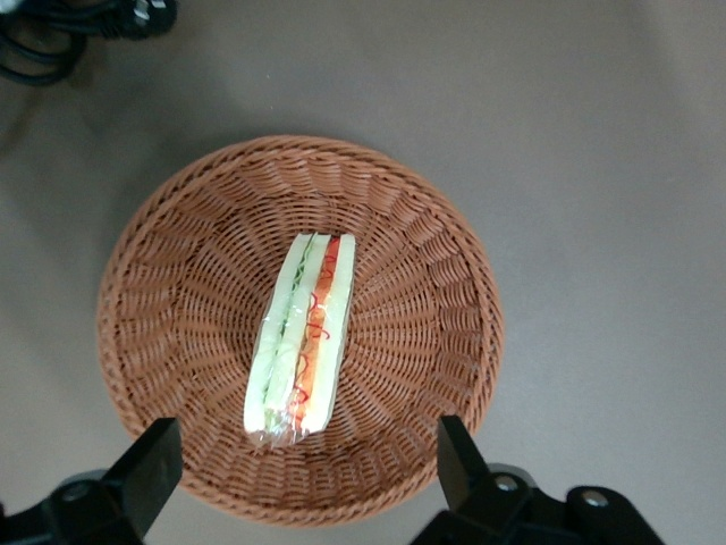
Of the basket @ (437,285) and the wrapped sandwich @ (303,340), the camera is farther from the basket.
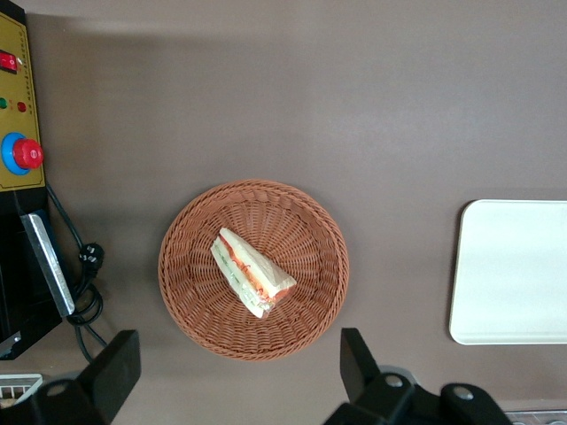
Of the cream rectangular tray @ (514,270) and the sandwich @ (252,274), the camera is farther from the cream rectangular tray.
